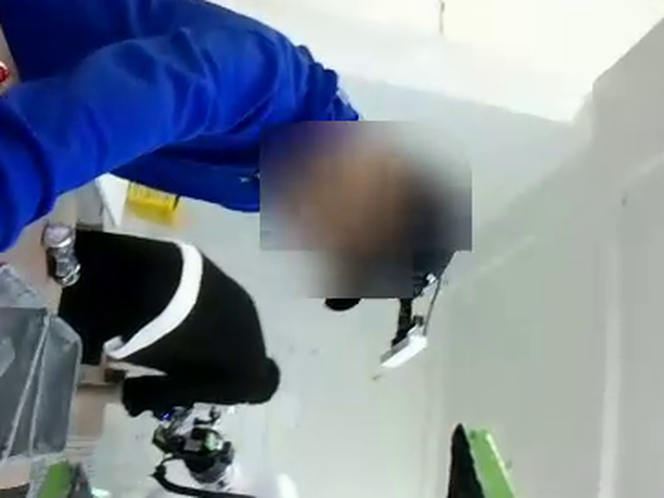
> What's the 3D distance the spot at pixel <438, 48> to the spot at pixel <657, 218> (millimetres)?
Close to 1243 millimetres.
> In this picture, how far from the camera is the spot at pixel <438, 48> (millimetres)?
Roughly 2980 millimetres from the viewpoint.
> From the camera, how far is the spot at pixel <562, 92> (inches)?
Approximately 117.3 inches.
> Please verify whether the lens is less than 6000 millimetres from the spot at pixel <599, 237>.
Yes
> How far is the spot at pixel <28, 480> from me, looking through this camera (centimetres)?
The camera is 114.3 centimetres from the spot at pixel <28, 480>.
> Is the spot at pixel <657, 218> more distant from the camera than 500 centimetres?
No
